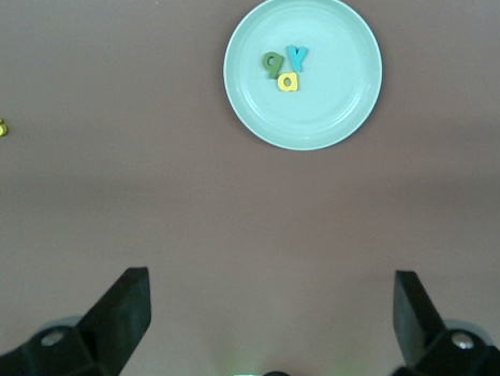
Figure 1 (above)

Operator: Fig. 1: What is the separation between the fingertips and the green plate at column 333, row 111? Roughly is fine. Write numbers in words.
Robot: Sixteen inches
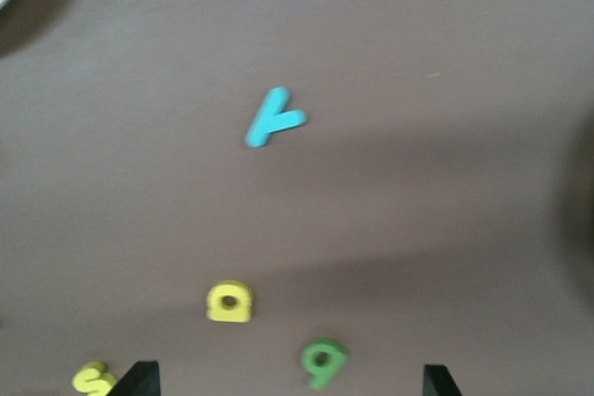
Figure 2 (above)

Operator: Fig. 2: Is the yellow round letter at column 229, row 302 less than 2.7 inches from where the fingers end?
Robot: No
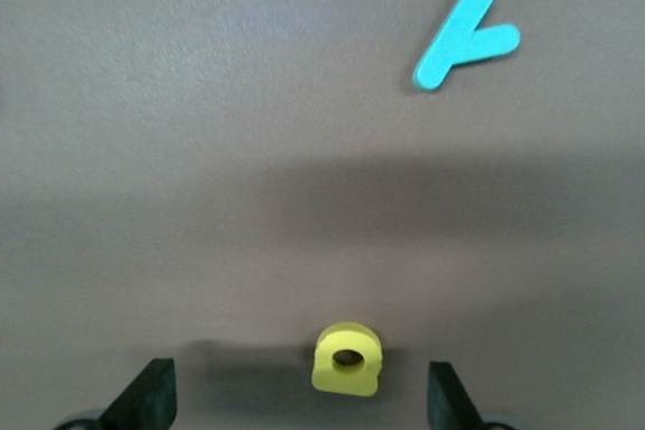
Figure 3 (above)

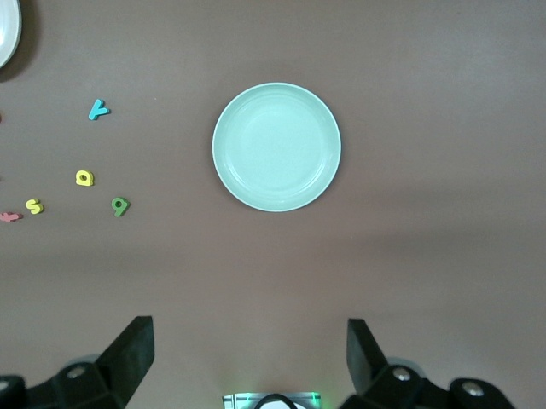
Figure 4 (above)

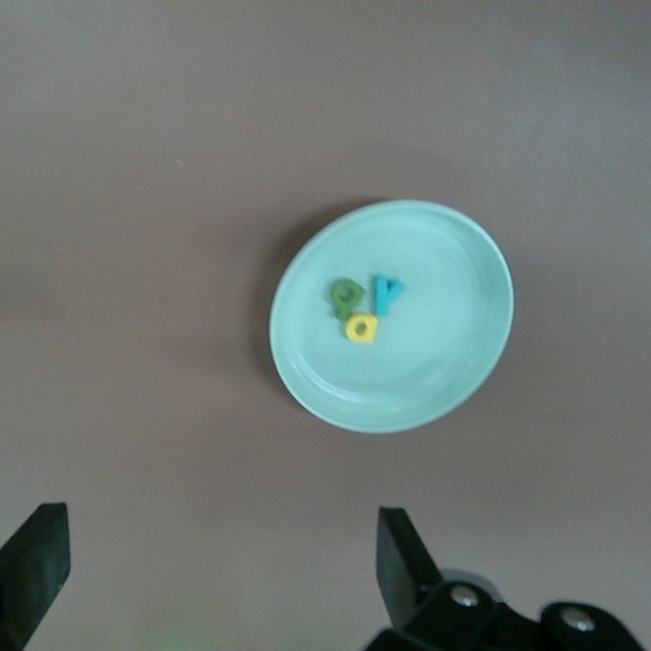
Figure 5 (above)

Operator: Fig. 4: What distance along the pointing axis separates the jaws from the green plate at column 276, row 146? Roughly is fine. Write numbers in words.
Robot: Fifteen inches
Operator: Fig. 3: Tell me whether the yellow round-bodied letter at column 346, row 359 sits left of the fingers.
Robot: No
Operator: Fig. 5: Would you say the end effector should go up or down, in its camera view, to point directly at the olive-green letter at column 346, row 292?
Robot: Up
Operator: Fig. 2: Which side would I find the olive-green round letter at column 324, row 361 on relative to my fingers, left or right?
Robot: Right
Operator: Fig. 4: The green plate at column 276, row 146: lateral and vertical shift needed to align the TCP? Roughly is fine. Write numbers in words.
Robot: Right by one inch, then up by four inches
